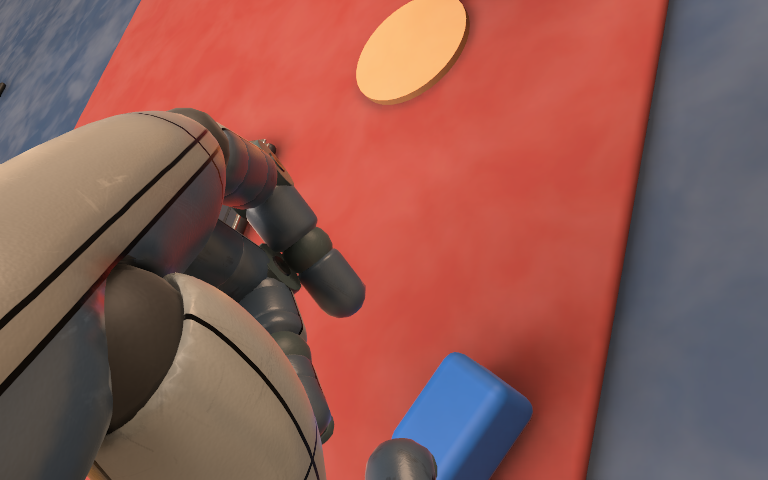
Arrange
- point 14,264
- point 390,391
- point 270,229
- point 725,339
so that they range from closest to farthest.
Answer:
point 14,264, point 270,229, point 725,339, point 390,391

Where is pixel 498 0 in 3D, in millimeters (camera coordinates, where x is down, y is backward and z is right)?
(-122, -328, 58)

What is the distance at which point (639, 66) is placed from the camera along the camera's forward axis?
0.259m

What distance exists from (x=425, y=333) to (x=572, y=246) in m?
0.068

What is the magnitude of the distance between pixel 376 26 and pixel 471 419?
257 mm

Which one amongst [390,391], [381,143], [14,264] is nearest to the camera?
[14,264]

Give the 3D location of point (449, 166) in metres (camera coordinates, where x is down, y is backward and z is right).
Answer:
(-0.034, -0.296, 0.030)

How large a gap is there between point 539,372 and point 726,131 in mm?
111

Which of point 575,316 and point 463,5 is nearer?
point 575,316

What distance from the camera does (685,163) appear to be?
0.238 metres

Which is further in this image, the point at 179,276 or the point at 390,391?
the point at 390,391

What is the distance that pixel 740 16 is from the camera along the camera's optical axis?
0.828 feet

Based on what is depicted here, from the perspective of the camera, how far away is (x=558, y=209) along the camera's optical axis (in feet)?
0.825

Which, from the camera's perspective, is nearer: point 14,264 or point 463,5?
point 14,264

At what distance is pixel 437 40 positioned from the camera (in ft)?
1.100

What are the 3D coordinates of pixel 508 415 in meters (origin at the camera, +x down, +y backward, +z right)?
(0.056, -0.207, 0.040)

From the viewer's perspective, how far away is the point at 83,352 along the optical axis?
6.9 cm

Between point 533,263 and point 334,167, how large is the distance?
137 millimetres

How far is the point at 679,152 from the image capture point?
0.793 ft

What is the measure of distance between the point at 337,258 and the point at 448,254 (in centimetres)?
10.7

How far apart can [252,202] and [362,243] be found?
14.7cm

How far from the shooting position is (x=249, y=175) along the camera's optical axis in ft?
0.485

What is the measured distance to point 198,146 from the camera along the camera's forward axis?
0.113 m
